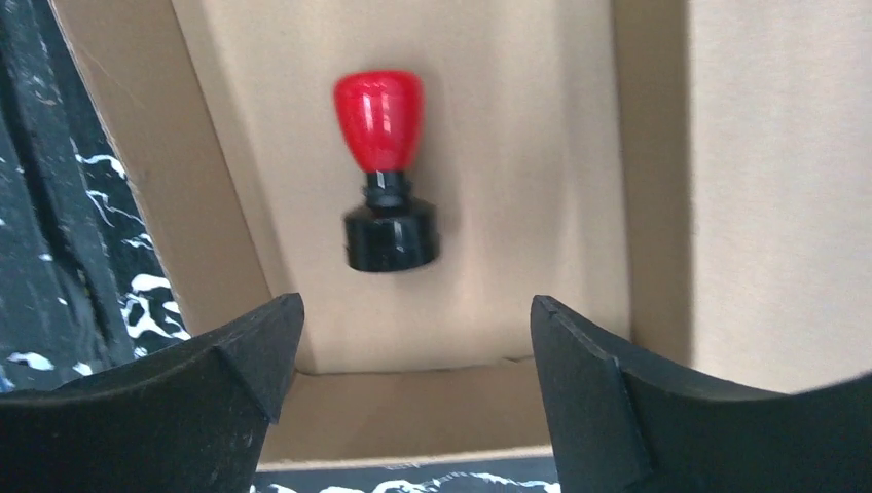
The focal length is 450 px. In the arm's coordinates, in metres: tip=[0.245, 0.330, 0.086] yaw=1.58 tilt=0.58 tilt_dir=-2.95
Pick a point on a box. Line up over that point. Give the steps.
Box: at (210, 74)
Where the gripper would land: (424, 272)
Gap right in the image ≈ -0.099 m
Gap up in the image ≈ 0.078 m
Image right, in the arm's axes = (cos(yaw), sin(yaw)) = (cos(1.58), sin(1.58)) = (-0.009, 1.000)
Image up, in the arm's axes = (-sin(yaw), cos(yaw)) = (-1.000, -0.009)
Move = gap right × image right + gap up × image up = -0.099 × (-0.009, 1.000) + 0.078 × (-1.000, -0.009) = (-0.077, -0.100) m
Target = tip + move = (0.245, 0.330) + (-0.077, -0.100) = (0.168, 0.230) m
Distance to move = √((-0.077)² + (-0.100)²) = 0.126 m
Already lined up (within 0.02 m)? 0.126 ≥ 0.02, so no
